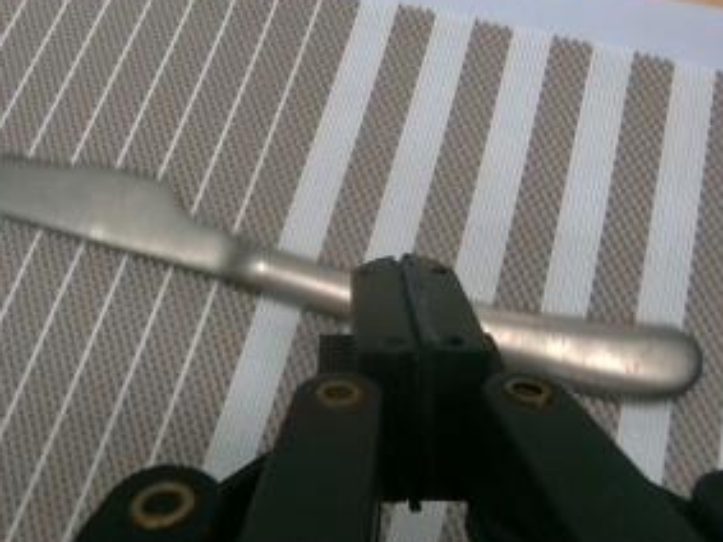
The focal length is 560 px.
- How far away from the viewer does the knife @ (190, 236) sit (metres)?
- It's roughly 0.142 metres from the lens.
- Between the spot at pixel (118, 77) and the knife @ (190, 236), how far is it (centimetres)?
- Somewhere around 5.6 centimetres.
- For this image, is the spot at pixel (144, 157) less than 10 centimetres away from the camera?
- No
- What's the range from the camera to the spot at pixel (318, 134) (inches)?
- Depth: 6.0 inches.
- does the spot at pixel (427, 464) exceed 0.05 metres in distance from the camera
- Yes
